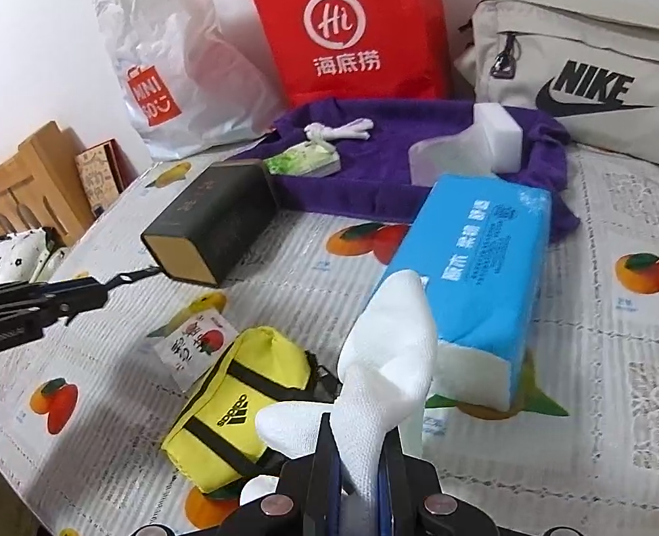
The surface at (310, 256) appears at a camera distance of 36.0 cm.
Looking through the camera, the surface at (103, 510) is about 21.9 cm away.
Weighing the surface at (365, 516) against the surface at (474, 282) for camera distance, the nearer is the surface at (365, 516).
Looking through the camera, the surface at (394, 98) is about 51.0 cm away.
